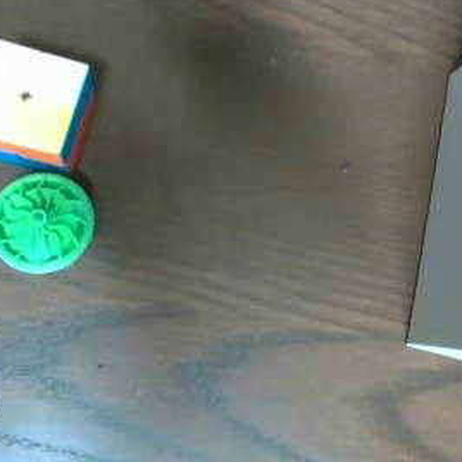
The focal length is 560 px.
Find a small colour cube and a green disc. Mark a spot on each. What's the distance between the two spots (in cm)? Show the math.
Small colour cube: pixel (26, 116), depth ≈ 27.1 cm
Green disc: pixel (40, 223), depth ≈ 28.2 cm
Offset in the image plane ≈ 5.3 cm
Depth offset = 28.2 − 27.1 = 1.1 cm
Total distance = √(offset in the image plane² + depth offset²) = √(5.3² + 1.1²) = 5.4 cm
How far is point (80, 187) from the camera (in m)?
0.317
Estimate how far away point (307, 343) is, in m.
0.324
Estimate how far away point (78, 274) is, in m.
0.306
